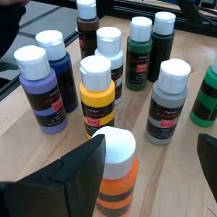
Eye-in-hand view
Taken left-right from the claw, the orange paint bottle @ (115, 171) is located 0.020 metres left.
